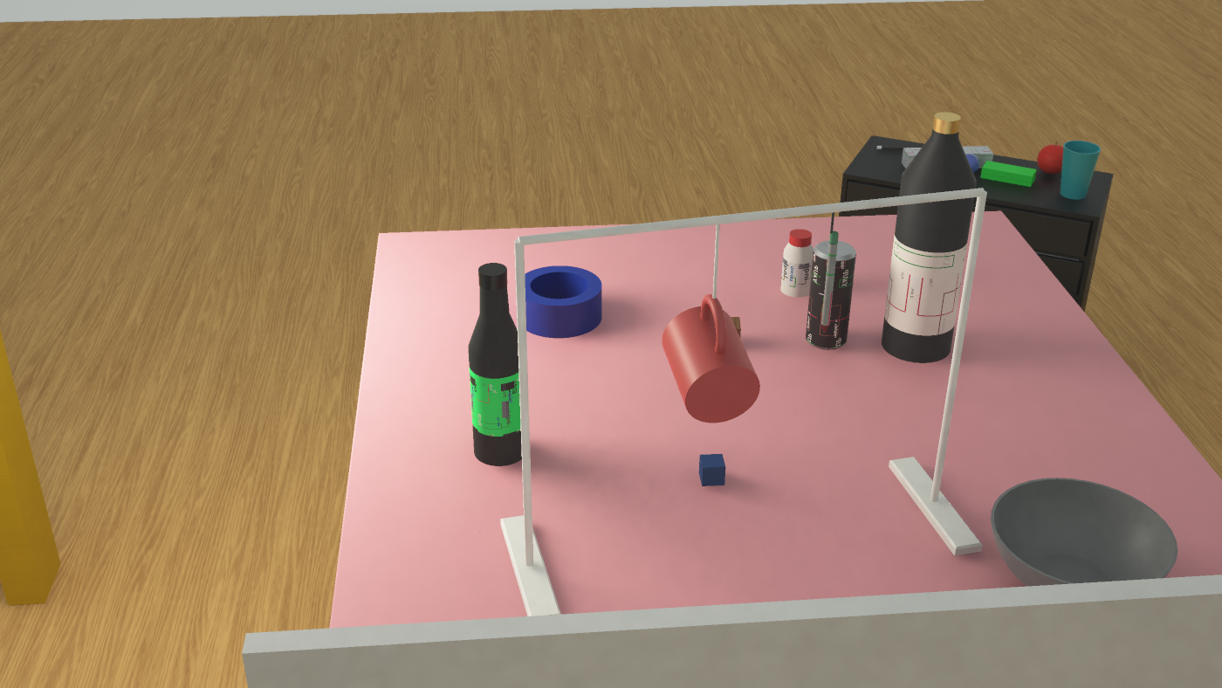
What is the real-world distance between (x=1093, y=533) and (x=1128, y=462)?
0.18m

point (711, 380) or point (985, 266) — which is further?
point (985, 266)

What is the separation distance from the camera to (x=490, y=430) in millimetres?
1477

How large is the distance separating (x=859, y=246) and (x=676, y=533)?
738 mm

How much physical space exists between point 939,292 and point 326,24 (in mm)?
4437

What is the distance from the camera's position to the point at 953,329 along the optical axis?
1.70m

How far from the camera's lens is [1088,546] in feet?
4.49

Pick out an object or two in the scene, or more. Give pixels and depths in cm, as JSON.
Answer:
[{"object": "bowl", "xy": [1080, 533], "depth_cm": 137.5}]

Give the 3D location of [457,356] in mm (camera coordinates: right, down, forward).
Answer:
(-194, 16, 1704)

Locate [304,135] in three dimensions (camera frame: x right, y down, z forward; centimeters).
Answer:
(-103.2, -70.0, 452.5)

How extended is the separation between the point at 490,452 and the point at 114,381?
1.98 metres

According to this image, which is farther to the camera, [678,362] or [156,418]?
[156,418]

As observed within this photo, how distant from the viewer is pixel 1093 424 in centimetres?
157.8

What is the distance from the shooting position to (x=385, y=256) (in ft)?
6.39

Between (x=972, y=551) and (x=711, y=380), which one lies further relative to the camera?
(x=972, y=551)

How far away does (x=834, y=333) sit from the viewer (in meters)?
1.71

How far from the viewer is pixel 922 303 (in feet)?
5.43

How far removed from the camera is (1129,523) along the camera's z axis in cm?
135.2
